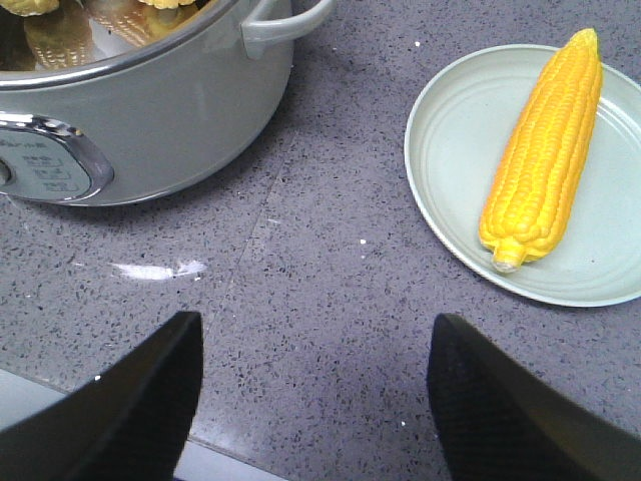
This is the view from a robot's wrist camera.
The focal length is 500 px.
toward the plate at <462, 120>, the camera-relative depth direction for the pot at <123, 125>: farther
Moving the plate at <462, 120> over to the pot at <123, 125> requires a horizontal shift in the frame to the left.
The cob is out of line with the gripper, and to fix that it must be moved in the image to the left.
